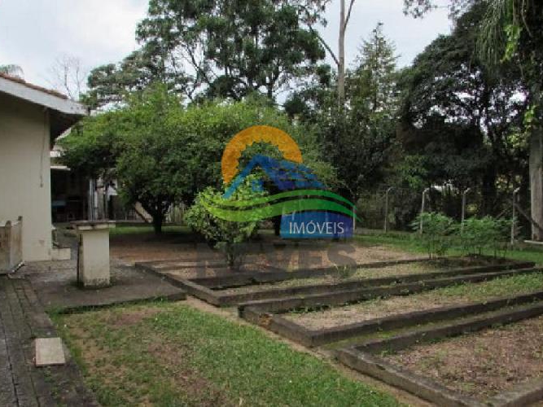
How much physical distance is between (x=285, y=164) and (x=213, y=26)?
12323 mm

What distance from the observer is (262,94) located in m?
21.4

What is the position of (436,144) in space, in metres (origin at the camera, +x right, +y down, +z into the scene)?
(6.25, -2.23, 17.06)

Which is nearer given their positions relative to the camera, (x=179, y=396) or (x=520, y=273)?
(x=179, y=396)

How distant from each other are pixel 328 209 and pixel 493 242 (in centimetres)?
568

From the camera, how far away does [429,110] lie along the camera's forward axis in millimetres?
17066

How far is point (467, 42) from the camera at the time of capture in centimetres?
1546

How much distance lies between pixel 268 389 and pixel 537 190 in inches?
585

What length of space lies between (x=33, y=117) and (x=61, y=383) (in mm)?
6764

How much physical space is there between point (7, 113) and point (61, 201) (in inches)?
515

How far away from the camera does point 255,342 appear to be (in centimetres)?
455

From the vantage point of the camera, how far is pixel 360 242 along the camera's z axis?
1446cm

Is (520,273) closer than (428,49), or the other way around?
(520,273)

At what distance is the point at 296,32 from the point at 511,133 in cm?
1084

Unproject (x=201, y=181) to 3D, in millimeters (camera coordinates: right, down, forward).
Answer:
(-1745, -539, 11356)

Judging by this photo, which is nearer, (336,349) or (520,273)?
(336,349)

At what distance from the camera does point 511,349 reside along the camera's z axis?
452 cm

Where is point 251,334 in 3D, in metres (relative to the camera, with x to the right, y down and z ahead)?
(-0.21, 1.39, 4.80)

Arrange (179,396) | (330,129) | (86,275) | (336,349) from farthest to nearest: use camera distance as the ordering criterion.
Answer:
(330,129)
(86,275)
(336,349)
(179,396)

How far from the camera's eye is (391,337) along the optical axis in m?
4.48

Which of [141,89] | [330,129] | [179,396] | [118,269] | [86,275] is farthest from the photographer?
[141,89]

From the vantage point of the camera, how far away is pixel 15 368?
3541mm

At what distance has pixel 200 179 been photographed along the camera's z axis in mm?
11278
